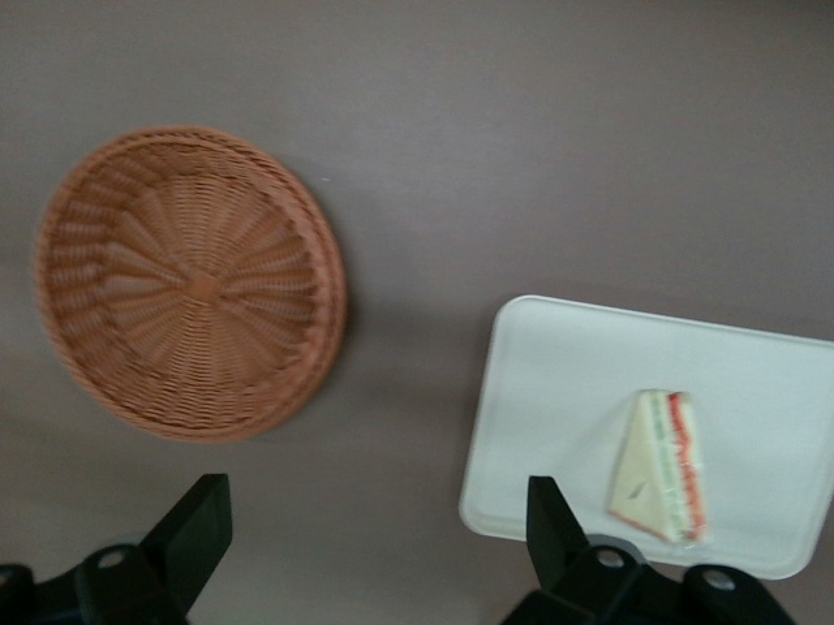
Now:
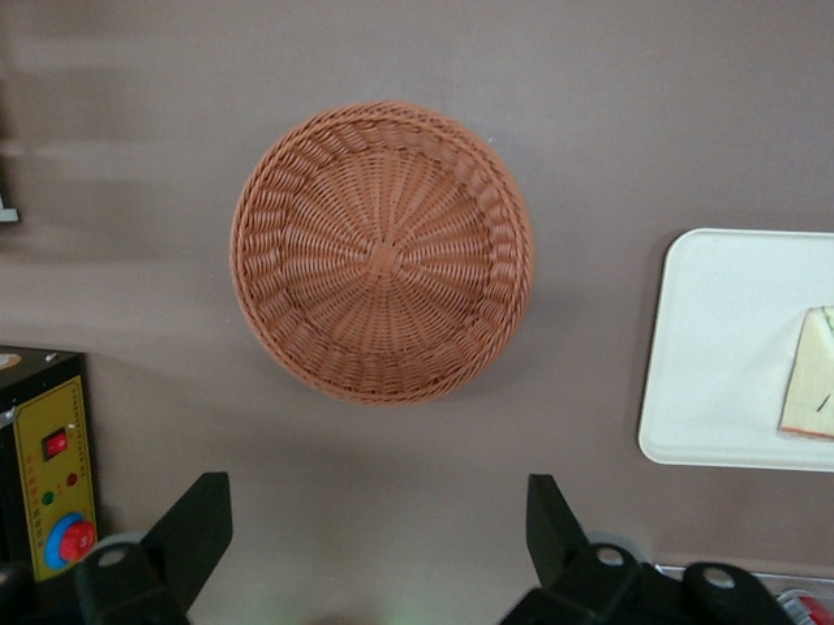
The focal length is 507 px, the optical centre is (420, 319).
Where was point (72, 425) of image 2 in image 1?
out of view
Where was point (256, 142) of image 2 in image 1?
[88, 152]
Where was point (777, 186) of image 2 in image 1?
[610, 262]
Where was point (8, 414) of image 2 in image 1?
out of view
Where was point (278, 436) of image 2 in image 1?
[89, 460]
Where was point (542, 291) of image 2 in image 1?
[371, 339]
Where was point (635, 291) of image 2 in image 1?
[465, 350]
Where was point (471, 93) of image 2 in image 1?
[309, 131]
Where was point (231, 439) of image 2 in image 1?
[38, 457]
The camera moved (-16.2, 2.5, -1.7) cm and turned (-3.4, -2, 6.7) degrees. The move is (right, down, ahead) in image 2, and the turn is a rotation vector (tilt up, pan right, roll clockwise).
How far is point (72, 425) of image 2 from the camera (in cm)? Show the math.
Same point in image 1: out of view, so can't triangulate
Depth by eye ≈ 56.0 cm
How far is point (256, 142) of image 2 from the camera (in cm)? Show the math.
Same point in image 1: (88, 152)
Lens distortion: small
With the camera's turn undone = (88, 152) rotated by (3.4, 2, -6.7) degrees = (88, 161)
Parallax in x = 88 − 256 = -168 px
Pixels from centre = 88 − 420 = -332 px
Depth = (focal length × move right − pixels from centre × move ahead) ÷ parallax = (507 × (-16.2) − (-332) × (-1.7)) ÷ (-168) = (-8213.4 − 564.4) ÷ (-168) = -8777.8 ÷ (-168) = 52.2 cm
